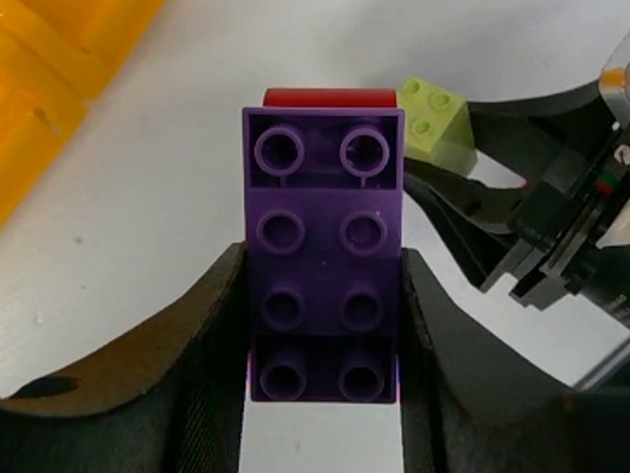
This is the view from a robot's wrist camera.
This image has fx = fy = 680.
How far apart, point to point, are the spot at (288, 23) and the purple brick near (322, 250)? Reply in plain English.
From the spot at (288, 23) to the purple brick near (322, 250) it is 247 millimetres.
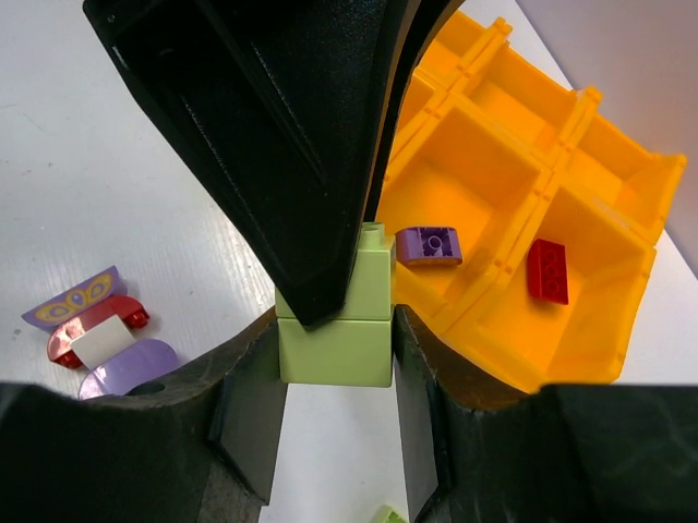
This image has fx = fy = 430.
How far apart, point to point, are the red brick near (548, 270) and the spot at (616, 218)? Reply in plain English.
From the red brick near (548, 270) to the spot at (616, 218) it is 76 millimetres.
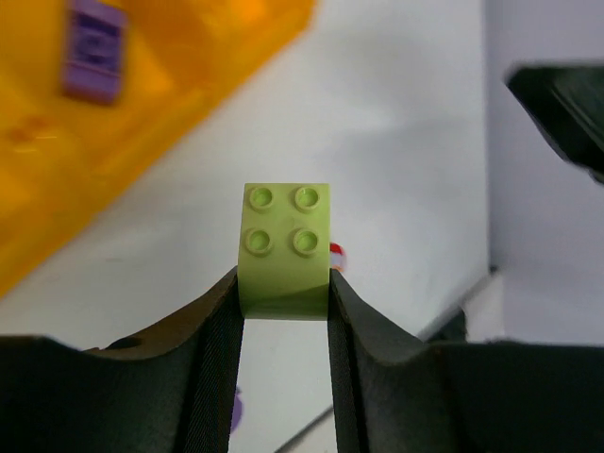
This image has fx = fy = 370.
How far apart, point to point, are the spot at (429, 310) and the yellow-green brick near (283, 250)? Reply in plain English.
From the spot at (429, 310) to the yellow-green brick near (283, 250) it is 511 millimetres.
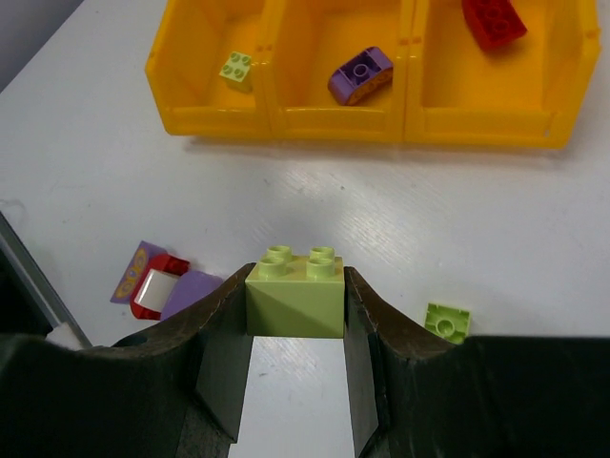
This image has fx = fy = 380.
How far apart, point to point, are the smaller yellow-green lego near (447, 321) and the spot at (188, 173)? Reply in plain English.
From the smaller yellow-green lego near (447, 321) to the spot at (188, 173) it is 293 millimetres.
